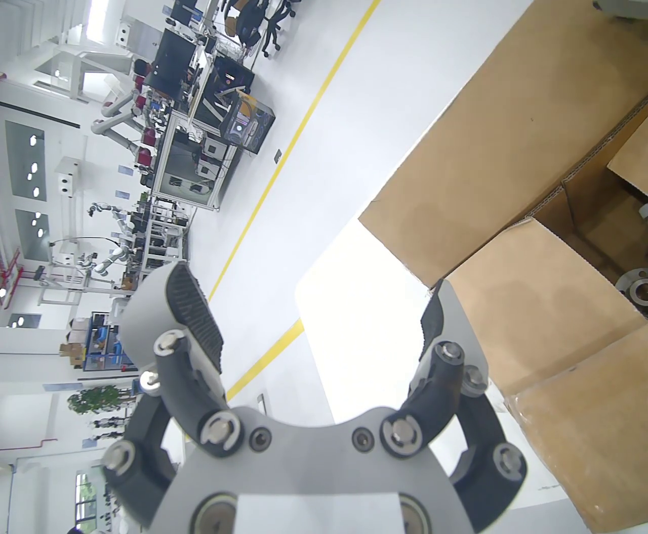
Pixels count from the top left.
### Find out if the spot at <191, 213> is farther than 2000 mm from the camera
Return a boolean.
true

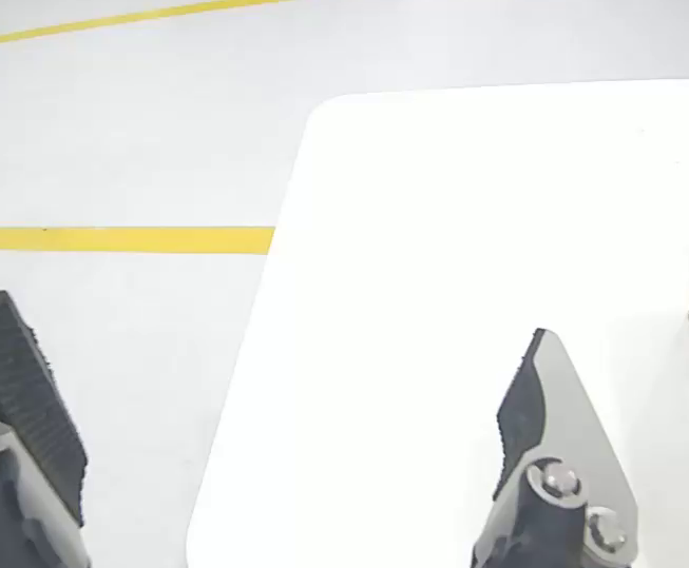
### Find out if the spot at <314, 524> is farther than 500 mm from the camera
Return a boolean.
false

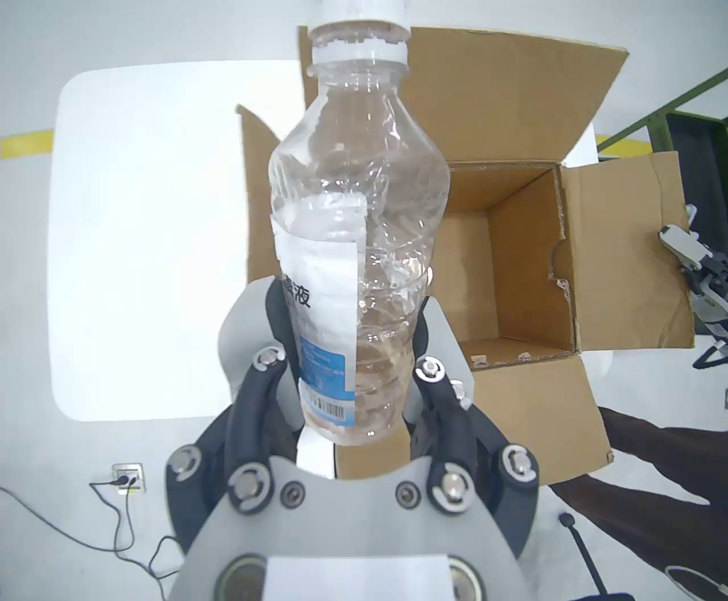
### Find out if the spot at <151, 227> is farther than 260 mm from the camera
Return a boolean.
true

